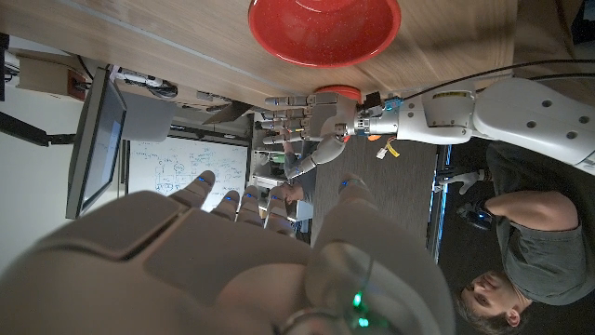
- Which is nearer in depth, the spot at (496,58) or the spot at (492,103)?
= spot at (492,103)
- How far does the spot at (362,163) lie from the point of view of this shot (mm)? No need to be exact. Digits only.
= 2026
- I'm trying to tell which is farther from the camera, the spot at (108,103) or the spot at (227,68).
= spot at (108,103)
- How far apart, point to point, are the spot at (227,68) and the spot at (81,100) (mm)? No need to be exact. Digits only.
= 896
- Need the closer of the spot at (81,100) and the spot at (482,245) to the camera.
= spot at (81,100)
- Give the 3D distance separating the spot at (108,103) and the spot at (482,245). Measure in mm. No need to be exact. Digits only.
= 2213
